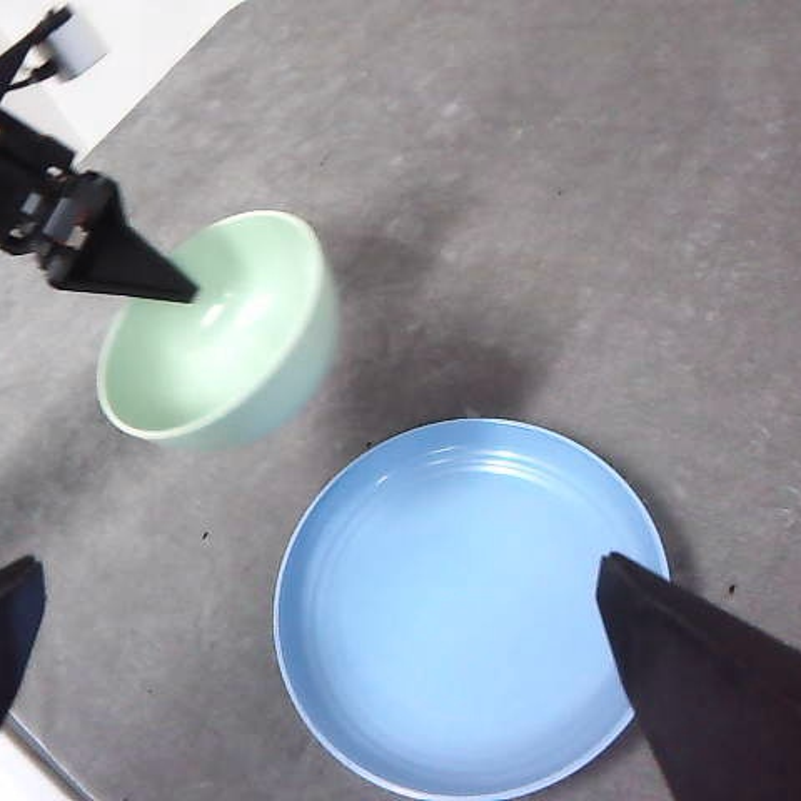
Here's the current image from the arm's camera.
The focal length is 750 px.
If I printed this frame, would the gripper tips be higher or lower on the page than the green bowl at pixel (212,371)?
Lower
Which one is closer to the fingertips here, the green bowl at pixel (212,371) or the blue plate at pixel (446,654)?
The blue plate
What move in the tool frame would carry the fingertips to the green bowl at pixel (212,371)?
Left 2.5 inches, down 2.8 inches and forward 12.3 inches
